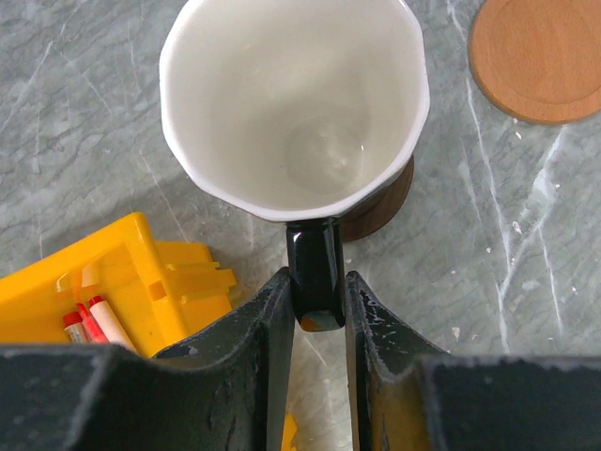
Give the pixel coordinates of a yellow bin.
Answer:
(62, 290)

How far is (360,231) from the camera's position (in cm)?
22.7

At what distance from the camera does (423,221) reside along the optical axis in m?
0.23

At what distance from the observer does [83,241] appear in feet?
0.59

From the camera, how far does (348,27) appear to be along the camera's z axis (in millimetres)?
134

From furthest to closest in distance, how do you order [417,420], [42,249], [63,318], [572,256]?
[42,249], [63,318], [572,256], [417,420]

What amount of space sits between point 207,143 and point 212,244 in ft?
0.42

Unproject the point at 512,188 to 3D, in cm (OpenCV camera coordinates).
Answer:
(11.9, -2.1, 21.7)

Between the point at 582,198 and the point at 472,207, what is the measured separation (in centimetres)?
5.9

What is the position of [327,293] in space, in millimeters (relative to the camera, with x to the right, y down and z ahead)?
(9, 23, 136)

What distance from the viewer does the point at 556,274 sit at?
20.9cm

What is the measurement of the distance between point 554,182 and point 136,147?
25.2 cm

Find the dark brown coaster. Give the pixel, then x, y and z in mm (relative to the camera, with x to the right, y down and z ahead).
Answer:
(383,205), at (47, -11, 225)

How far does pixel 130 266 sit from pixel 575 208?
242 mm

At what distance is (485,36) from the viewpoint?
221 millimetres

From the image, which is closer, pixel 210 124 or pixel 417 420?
pixel 417 420

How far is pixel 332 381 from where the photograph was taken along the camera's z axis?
0.23 meters

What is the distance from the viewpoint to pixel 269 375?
0.09 metres

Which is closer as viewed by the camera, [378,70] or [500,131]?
[378,70]
